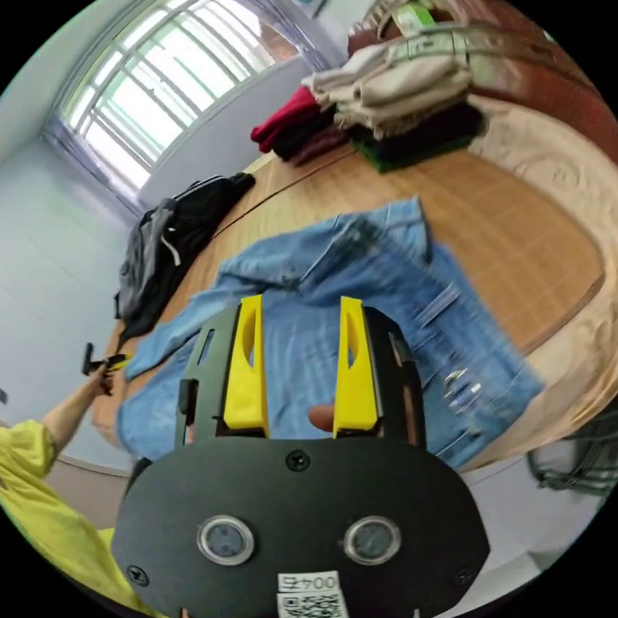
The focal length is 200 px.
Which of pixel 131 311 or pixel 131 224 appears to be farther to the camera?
pixel 131 224

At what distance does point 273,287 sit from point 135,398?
0.602m

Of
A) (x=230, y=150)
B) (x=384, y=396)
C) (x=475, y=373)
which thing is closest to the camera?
(x=384, y=396)

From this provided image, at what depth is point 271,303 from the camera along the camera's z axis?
34.2cm

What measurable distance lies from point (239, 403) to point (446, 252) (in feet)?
0.953

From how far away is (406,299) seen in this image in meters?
0.227

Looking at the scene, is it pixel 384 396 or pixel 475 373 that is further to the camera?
pixel 475 373

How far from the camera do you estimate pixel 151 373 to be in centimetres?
48.7

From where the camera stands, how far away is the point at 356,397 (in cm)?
6.8

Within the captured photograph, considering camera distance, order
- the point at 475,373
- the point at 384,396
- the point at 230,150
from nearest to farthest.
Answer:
the point at 384,396
the point at 475,373
the point at 230,150

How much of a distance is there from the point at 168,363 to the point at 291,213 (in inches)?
19.86

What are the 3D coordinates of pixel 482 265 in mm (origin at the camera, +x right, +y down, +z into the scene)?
(219, -53, 199)

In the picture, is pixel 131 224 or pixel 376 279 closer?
pixel 376 279

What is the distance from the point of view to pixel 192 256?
693mm

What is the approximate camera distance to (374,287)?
24.9 cm

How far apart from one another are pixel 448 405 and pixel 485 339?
73mm

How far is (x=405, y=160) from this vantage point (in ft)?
1.171

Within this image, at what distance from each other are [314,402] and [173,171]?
2385mm

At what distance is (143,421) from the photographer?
1.295ft

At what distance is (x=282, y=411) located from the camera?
0.236m

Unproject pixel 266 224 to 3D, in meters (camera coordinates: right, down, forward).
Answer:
(-0.116, -0.233, 0.526)

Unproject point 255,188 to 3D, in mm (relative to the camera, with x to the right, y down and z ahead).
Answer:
(-232, -521, 775)

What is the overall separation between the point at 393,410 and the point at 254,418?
48 mm
